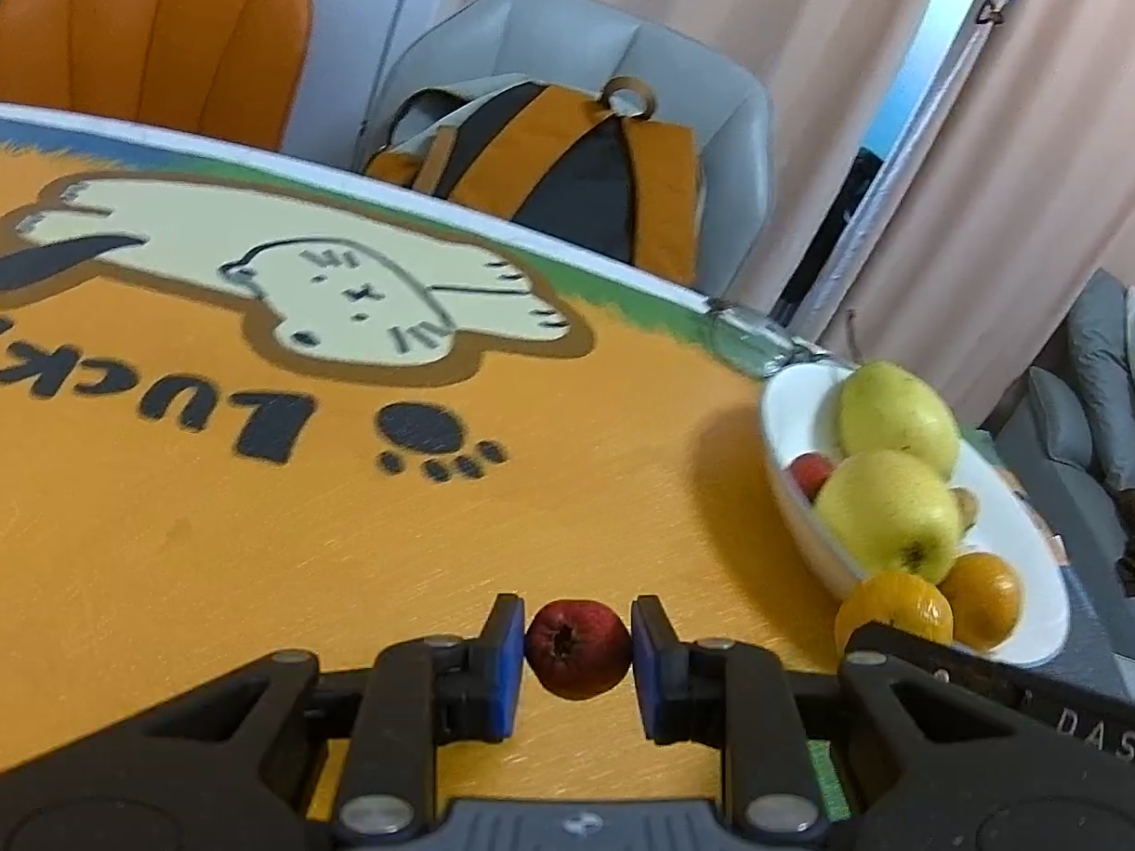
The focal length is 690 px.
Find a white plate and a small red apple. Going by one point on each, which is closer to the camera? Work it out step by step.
White plate: at (800, 396), depth ≈ 35.7 cm
Small red apple: at (578, 648), depth ≈ 12.9 cm
Comparison: 12.9 < 35.7
Closer to the camera: small red apple
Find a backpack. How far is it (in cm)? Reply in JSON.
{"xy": [584, 169], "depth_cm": 66.9}
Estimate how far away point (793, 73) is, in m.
1.30
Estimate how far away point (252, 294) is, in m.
0.30
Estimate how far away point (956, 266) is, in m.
1.55
